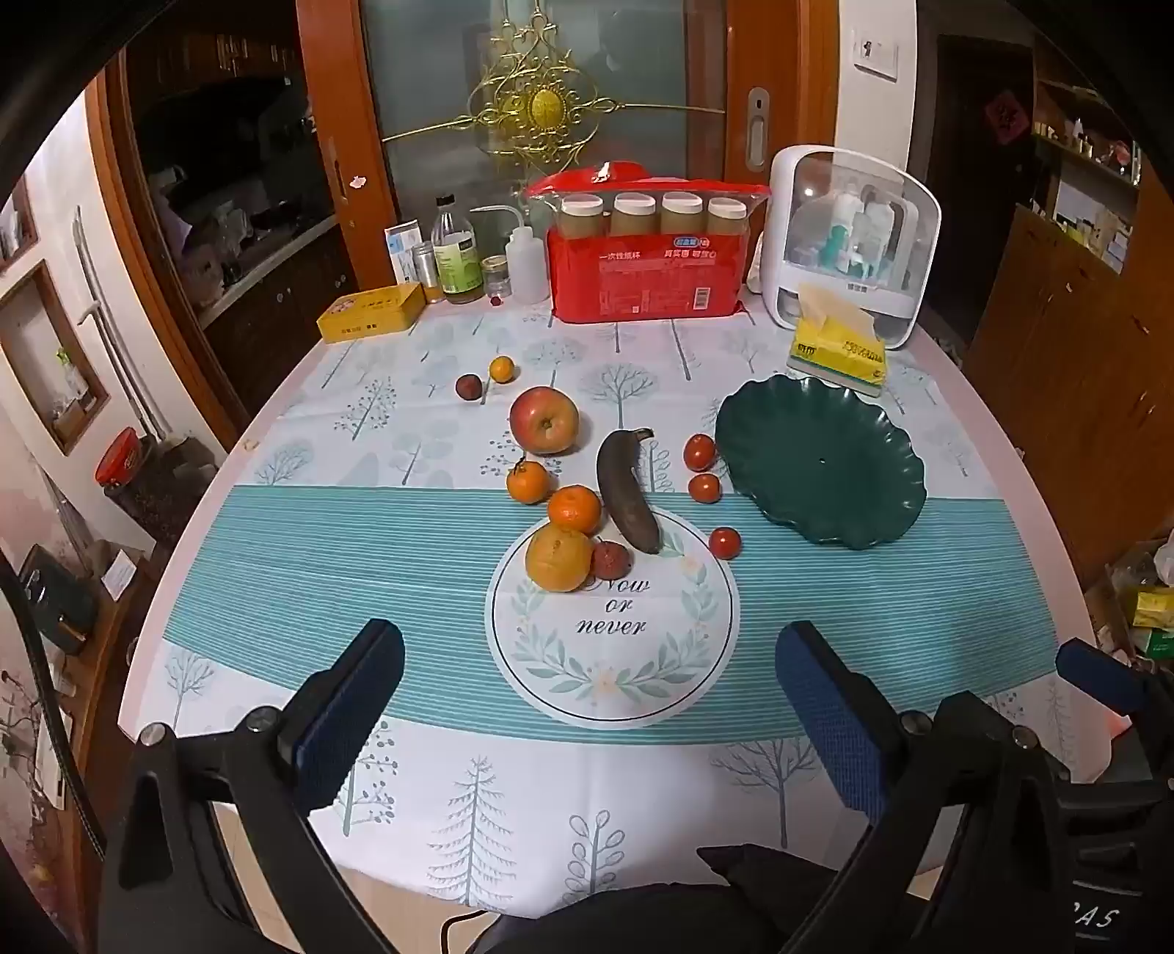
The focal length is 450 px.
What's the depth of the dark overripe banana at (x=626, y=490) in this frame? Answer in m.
About 0.392 meters
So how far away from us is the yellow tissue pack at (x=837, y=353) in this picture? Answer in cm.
About 50.0 centimeters
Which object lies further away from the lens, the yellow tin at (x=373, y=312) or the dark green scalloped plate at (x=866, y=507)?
The yellow tin
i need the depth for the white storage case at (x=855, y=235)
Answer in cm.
About 51.1 centimeters
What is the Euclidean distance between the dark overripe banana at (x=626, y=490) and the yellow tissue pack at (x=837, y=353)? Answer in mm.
About 361 millimeters
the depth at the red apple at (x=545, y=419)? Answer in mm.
About 427 millimeters
